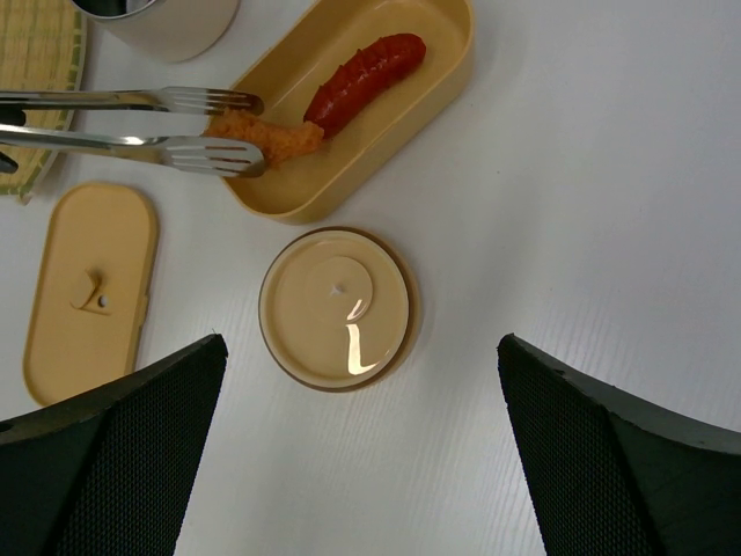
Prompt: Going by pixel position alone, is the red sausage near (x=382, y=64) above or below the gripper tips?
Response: Above.

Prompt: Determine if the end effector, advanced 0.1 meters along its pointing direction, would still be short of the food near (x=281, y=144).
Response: Yes.

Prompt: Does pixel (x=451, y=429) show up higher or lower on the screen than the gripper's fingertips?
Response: Lower.

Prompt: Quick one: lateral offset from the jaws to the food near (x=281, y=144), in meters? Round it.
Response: Left 0.05 meters.

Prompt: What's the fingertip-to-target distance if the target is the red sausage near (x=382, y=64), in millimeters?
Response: 215 millimeters.

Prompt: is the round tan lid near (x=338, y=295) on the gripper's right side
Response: No.

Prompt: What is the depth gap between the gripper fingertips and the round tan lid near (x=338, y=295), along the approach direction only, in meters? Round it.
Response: 0.11 meters.

